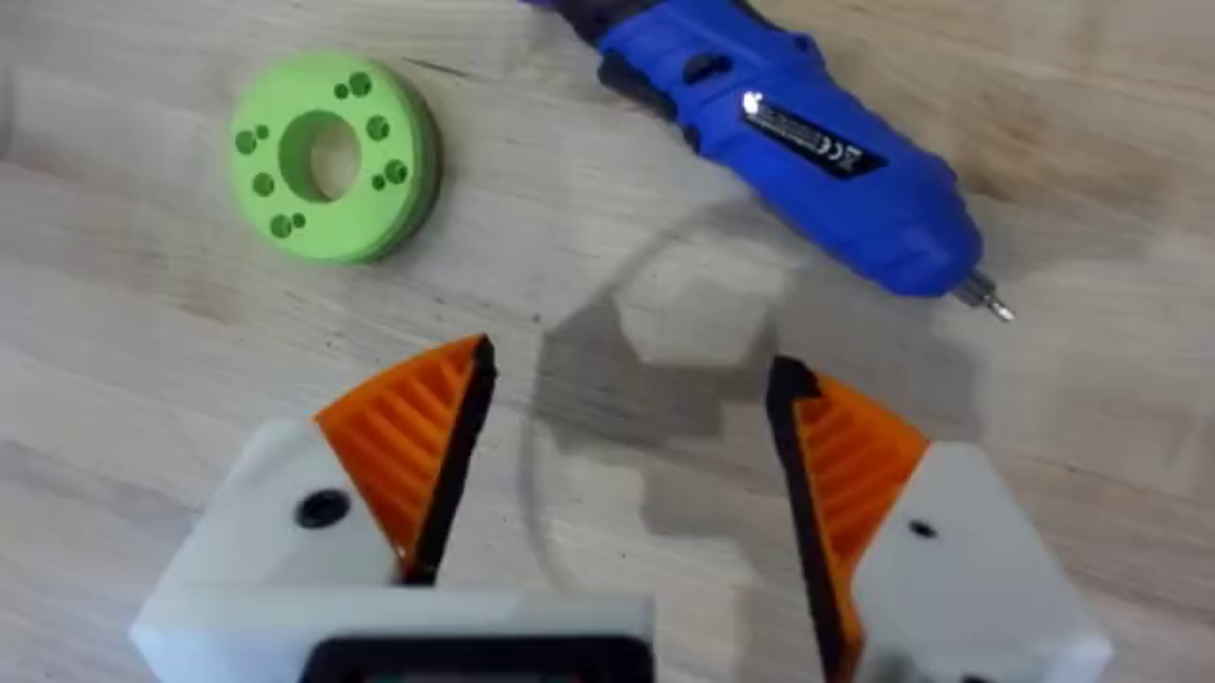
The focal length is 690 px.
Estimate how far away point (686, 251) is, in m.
0.286
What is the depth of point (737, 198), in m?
0.281
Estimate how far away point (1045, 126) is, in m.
0.260
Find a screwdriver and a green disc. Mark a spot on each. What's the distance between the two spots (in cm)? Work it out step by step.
Screwdriver: at (728, 74), depth ≈ 23.8 cm
Green disc: at (323, 88), depth ≈ 28.5 cm
Difference across the image ≈ 15.9 cm
Depth difference = 28.5 - 23.8 = 4.7 cm
Distance = √(difference across the image² + depth difference²) = √(15.9² + 4.7²) = 16.6 cm
